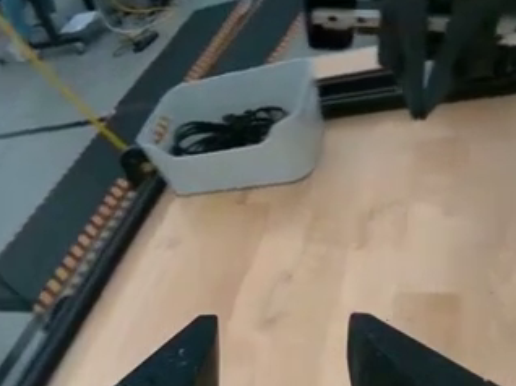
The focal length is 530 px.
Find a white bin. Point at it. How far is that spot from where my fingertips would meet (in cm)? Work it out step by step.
Where the fingertips would meet: at (283, 346), depth ~ 11.0 cm
White bin: at (279, 161), depth ~ 56.2 cm
Ahead = object depth - fingertip depth = 56.2 - 11.0 = 45.2 cm
Right of the fingertips ~ 3.8 cm
Down from the fingertips ~ -11.9 cm
Total distance = sqrt(ahead**2 + right**2 + down**2) = sqrt(45.2**2 + 3.8**2 + (-11.9)**2) = 46.9 cm
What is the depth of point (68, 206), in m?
2.429
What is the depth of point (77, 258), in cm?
210.5
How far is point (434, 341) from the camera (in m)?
0.383
